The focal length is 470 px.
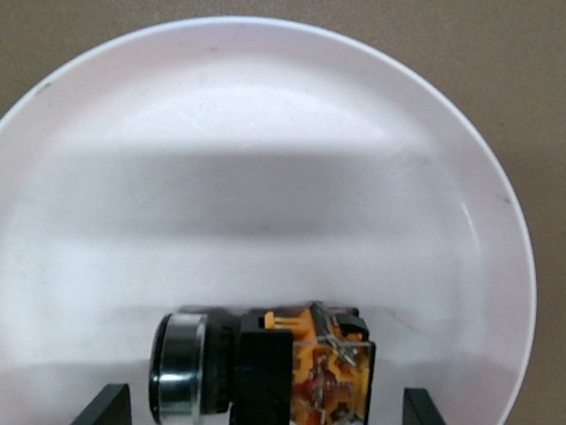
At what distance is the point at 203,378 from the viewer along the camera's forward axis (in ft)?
0.457

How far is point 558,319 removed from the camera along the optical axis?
162 mm

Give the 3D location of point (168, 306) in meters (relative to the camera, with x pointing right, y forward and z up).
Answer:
(-0.039, 0.161, -0.033)

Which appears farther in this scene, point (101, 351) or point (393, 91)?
point (101, 351)

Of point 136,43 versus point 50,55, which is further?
point 50,55

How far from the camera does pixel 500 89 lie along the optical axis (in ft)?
0.486

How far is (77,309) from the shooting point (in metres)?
0.160

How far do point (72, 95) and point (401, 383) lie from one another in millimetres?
143

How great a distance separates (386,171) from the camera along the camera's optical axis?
0.150m

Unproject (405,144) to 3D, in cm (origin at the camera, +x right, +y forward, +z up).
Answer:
(3.9, 14.6, 2.1)

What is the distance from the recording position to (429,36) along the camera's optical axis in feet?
0.477

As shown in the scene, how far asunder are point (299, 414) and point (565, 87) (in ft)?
0.443

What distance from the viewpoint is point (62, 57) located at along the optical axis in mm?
148

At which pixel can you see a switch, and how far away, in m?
(263, 384), 0.138 m

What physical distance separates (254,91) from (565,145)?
0.342 ft

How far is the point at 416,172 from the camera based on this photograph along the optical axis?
0.487 feet

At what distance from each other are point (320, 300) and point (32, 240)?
0.318ft
